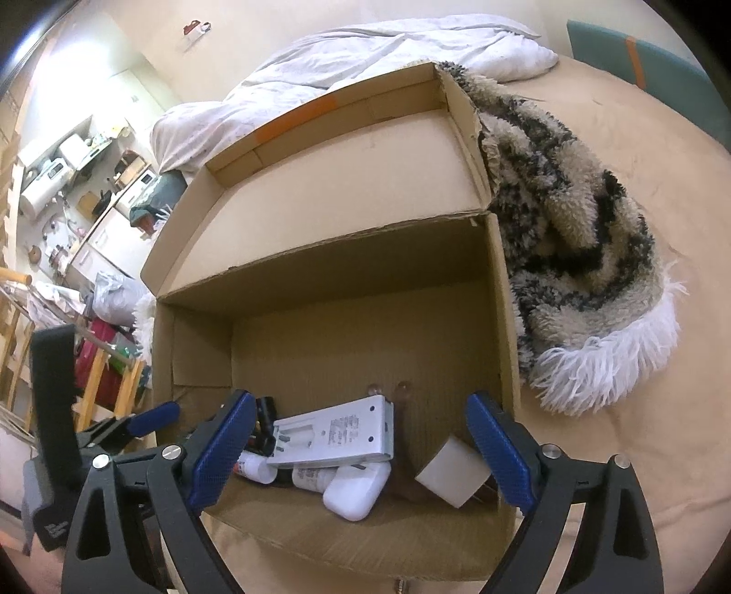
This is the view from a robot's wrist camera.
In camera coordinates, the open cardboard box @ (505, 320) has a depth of 10.4 cm.
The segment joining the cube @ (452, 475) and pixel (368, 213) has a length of 17.3 cm.
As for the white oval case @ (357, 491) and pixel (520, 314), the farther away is pixel (520, 314).
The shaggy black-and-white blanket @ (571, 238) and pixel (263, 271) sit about 22.2 cm from each other.
